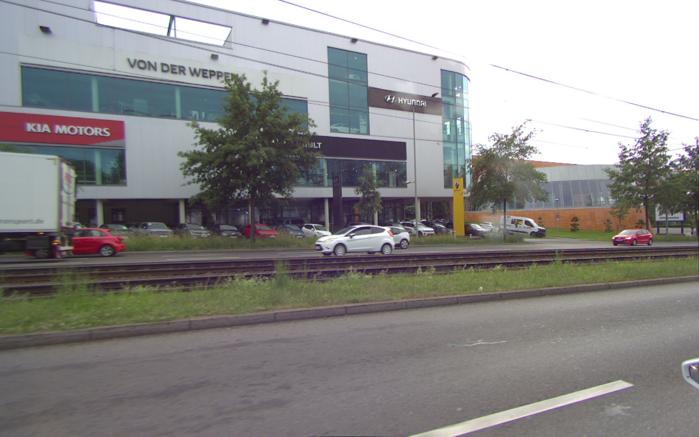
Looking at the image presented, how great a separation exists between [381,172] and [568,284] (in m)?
44.5

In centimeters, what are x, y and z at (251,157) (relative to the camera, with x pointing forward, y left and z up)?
(2085, 588, 356)

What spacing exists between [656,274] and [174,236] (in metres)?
23.1

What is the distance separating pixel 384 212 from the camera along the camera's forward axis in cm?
5167

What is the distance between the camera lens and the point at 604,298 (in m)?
6.91

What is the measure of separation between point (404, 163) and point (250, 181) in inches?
941

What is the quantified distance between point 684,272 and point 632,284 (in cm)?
285

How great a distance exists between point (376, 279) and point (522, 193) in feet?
100

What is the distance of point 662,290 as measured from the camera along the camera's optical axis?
792cm

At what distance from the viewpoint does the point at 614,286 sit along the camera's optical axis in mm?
8218

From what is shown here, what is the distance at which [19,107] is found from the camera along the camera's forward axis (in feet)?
86.9

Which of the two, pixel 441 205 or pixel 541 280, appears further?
pixel 441 205

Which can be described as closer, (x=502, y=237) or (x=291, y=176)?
(x=291, y=176)

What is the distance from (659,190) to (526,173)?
2651 cm

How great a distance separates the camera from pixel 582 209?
60.6 metres

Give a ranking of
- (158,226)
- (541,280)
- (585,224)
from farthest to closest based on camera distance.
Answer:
(585,224) → (158,226) → (541,280)

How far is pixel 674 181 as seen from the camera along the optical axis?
41852mm

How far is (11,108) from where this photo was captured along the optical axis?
86.3ft

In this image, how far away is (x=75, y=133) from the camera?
27.9 m

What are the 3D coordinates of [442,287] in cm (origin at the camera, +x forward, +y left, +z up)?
(699, -176, -125)

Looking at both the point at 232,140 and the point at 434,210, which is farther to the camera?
the point at 434,210

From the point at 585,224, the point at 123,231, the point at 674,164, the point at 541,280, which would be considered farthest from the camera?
the point at 585,224

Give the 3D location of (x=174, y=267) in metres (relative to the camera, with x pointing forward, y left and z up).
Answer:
(10.38, 5.14, -1.27)
